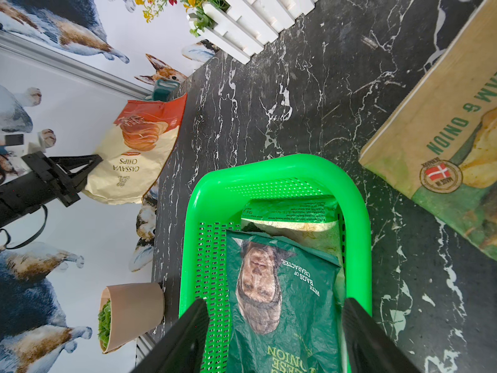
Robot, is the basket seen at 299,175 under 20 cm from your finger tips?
yep
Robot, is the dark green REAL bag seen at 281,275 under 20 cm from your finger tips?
yep
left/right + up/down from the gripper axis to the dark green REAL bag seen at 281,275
0.5 cm right, then 11.6 cm down
